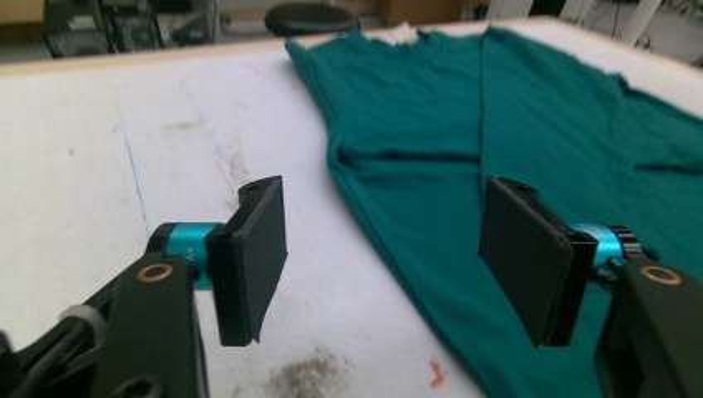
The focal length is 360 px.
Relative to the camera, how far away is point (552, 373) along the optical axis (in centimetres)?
15.4

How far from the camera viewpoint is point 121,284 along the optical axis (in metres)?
0.065

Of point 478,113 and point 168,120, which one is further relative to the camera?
point 478,113

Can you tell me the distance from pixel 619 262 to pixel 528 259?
17 millimetres

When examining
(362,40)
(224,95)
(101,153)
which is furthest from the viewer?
(362,40)

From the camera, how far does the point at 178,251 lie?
0.257ft

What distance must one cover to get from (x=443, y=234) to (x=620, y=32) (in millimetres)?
2651

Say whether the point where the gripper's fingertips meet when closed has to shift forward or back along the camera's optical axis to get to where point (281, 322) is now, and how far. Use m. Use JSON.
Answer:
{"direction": "forward", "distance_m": 0.048}

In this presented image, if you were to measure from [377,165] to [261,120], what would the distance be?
106mm

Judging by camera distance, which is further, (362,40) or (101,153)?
(362,40)

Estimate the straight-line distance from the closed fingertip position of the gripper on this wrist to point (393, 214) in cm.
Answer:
10.4

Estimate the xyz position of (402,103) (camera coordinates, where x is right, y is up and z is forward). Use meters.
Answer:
(0.044, 0.084, 0.316)

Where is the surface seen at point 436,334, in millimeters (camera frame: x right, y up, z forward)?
(39, -62, 165)

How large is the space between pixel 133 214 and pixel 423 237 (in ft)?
0.536

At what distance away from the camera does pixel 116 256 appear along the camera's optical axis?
17.8cm

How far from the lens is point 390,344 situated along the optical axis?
0.159m

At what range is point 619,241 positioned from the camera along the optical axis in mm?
78

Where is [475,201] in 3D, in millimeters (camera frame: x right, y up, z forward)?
(79, -2, 232)

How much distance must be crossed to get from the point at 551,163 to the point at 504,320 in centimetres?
15.1

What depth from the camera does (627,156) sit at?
0.947 feet

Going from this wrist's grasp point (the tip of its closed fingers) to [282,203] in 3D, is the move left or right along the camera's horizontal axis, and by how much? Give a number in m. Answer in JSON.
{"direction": "left", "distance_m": 0.031}

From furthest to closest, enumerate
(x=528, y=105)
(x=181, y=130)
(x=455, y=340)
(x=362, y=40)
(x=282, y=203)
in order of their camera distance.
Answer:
(x=362, y=40) > (x=528, y=105) > (x=181, y=130) > (x=455, y=340) > (x=282, y=203)

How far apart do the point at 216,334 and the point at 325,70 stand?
0.243 metres

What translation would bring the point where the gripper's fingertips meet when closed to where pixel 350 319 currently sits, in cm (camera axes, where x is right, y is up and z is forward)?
(-1.0, -4.8, 5.2)

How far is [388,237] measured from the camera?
0.199 meters

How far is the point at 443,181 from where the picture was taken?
242 millimetres

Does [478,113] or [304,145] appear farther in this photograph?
[478,113]
